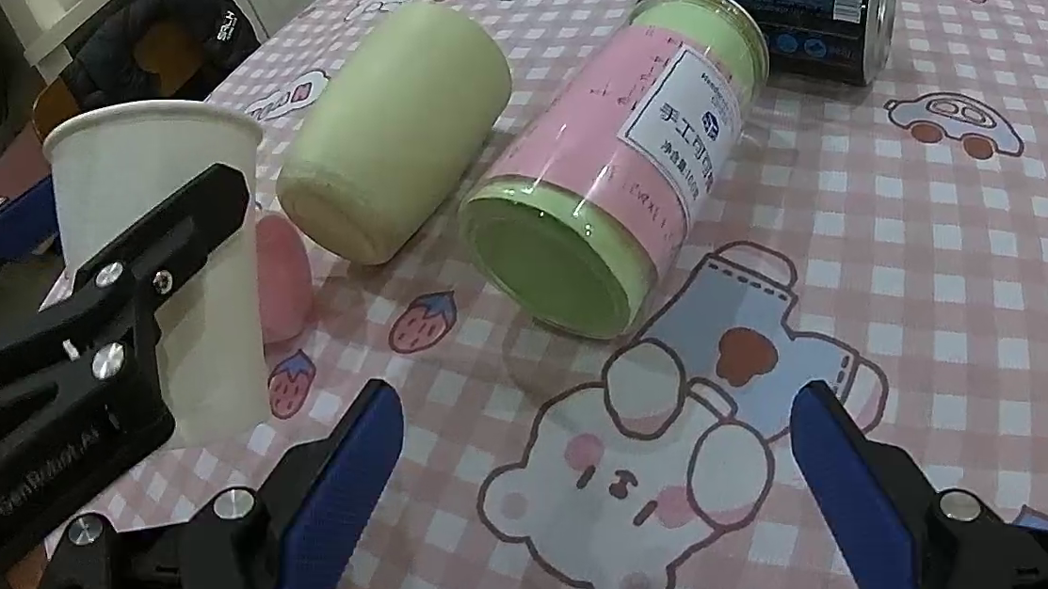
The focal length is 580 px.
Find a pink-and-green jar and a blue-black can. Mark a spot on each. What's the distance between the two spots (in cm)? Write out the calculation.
Pink-and-green jar: at (616, 168), depth ≈ 16.5 cm
Blue-black can: at (785, 8), depth ≈ 23.6 cm
Offset in the image plane ≈ 11.4 cm
Depth offset = 23.6 - 16.5 = 7.1 cm
Straight-line distance = sqrt(offset in the image plane^2 + depth offset^2) = sqrt(11.4^2 + 7.1^2) = 13.4 cm
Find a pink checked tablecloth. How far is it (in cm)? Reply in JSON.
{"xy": [1021, 281], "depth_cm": 17.2}
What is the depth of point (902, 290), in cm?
18.5
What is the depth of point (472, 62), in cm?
24.7
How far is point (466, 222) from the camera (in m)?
0.18
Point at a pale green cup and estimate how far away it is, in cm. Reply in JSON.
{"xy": [399, 131], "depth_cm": 22.1}
